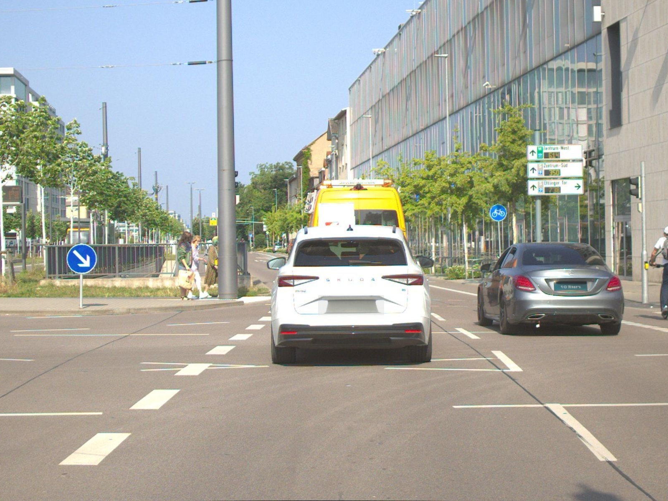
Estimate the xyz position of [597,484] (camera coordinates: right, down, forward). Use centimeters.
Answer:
(160, 142, 872)

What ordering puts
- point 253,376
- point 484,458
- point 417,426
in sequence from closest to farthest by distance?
point 484,458 → point 417,426 → point 253,376

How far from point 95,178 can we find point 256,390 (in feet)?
159

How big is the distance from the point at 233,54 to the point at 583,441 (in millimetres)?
26091

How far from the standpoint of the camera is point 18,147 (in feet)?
134

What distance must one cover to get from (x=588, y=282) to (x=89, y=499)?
13477 mm

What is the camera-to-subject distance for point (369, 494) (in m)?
8.29

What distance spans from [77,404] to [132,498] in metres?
4.48

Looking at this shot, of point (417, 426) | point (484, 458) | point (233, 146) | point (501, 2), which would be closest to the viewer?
point (484, 458)

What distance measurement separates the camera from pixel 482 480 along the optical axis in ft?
29.1

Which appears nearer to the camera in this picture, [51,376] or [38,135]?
[51,376]

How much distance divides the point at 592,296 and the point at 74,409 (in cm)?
1017

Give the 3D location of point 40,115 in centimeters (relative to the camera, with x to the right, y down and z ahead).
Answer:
(-852, -388, 4141)

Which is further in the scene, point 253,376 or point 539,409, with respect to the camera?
point 253,376

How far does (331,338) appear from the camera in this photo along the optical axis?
15.3m

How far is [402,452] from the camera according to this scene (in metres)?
9.82

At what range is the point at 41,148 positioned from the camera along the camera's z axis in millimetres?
40894

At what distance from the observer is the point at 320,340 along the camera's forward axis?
598 inches

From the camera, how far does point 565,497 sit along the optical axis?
8.28m

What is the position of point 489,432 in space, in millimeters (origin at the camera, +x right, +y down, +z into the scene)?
(1159, 1353, 10713)

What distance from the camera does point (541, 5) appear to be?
6539cm

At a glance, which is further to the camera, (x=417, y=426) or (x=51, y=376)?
(x=51, y=376)

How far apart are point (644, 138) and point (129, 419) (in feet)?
130
